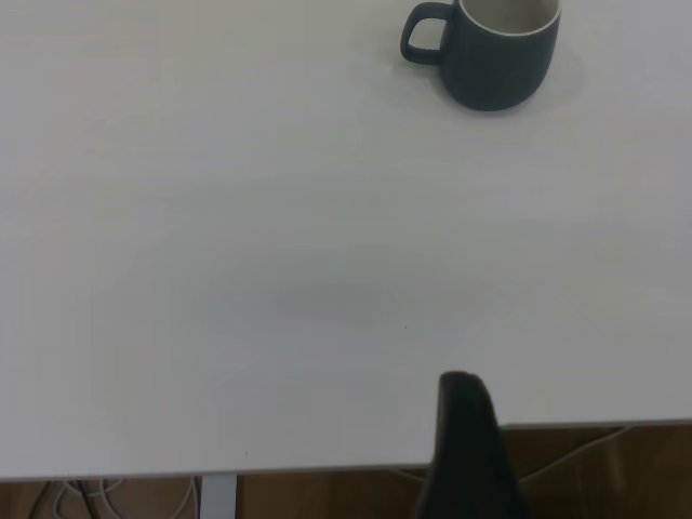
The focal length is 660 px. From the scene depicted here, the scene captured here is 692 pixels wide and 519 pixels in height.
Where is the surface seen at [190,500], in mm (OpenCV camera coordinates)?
(-292, 420, 1202)

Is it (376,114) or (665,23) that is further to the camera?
(665,23)

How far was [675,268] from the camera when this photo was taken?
0.522 metres

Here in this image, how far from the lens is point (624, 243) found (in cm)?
53.0

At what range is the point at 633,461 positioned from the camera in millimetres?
1278

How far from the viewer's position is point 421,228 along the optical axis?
534 mm

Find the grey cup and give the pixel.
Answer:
(492, 49)

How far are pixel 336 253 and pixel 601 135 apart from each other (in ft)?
0.841

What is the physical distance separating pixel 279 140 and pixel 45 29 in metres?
0.253

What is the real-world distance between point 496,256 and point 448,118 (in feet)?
0.459

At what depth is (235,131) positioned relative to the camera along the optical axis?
0.573 m

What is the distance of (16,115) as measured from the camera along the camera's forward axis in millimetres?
576

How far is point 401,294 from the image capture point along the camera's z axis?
50.7 centimetres

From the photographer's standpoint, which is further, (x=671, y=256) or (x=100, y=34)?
(x=100, y=34)

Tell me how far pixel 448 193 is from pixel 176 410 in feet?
0.892

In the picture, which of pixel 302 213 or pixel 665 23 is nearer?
pixel 302 213

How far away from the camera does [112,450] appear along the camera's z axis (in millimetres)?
452

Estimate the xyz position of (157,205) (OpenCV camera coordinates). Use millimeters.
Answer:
(-159, -50, 538)
